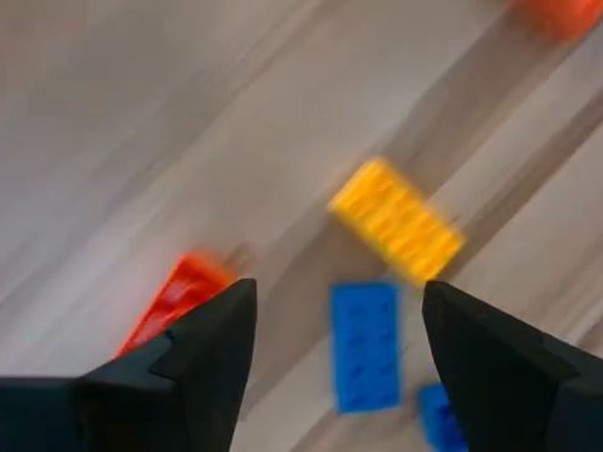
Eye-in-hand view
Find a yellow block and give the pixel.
396,235
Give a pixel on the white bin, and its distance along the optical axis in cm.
Not found
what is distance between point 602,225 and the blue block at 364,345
About 16.2 cm
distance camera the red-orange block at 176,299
About 20.0 cm
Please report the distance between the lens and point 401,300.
About 22.4 cm
